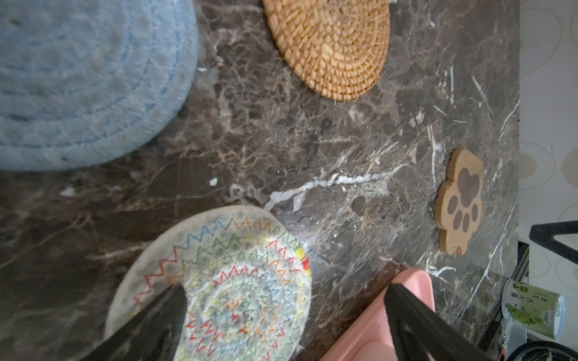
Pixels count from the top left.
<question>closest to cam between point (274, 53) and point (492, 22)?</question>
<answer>point (274, 53)</answer>
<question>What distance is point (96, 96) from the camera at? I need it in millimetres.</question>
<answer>76</answer>
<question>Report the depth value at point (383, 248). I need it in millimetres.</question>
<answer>185</answer>
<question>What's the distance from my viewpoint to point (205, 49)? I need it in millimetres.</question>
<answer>99</answer>
